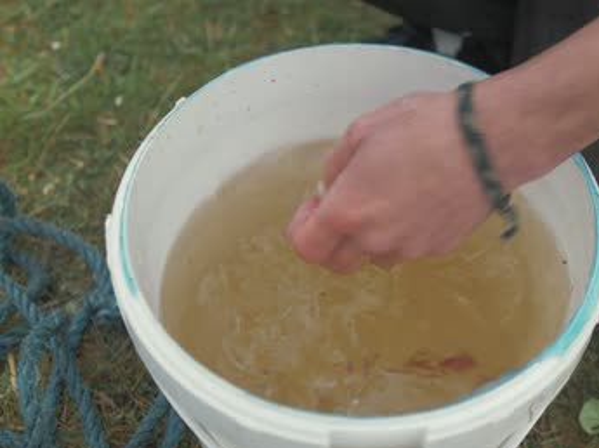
length estimate for the beaded bracelet: 78 millimeters
the bucket rim range from camera: 681 millimeters
the beaded bracelet depth (from camera): 696 millimeters
